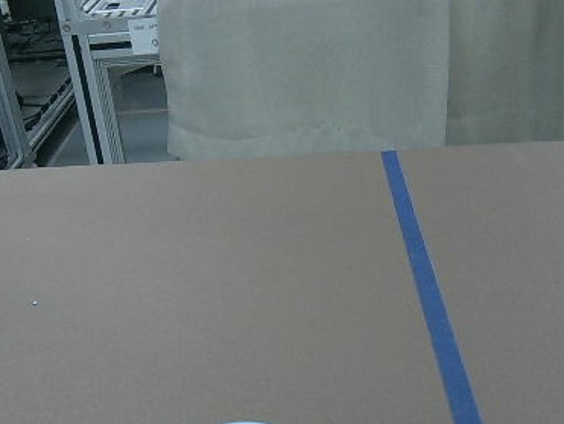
Question: Where along the depth axis is point (497,212), counting from the camera? Answer in inches. Use a full sentence.
Answer: From where the picture was taken, point (497,212) is about 16.4 inches away.

Question: camera to point (142,335) distance pls
Answer in inches. Use a full sentence.
Answer: Point (142,335) sits 13.2 inches from the camera.

Question: Depth of point (558,409) from the viewer? Answer in inches. Use a full sentence.
Answer: The range from the camera to point (558,409) is 10.9 inches.

Question: What is the true 3D distance from point (473,359) to point (104,225)? Answer in inches. Use a full sentence.
Answer: A straight line from point (473,359) to point (104,225) would be 9.3 inches long.

Question: From the camera's point of view, is point (189,146) or point (104,225) farther away? Use a full sentence.
Answer: In terms of distance to the camera, between point (104,225) and point (189,146) the larger belongs to point (189,146).

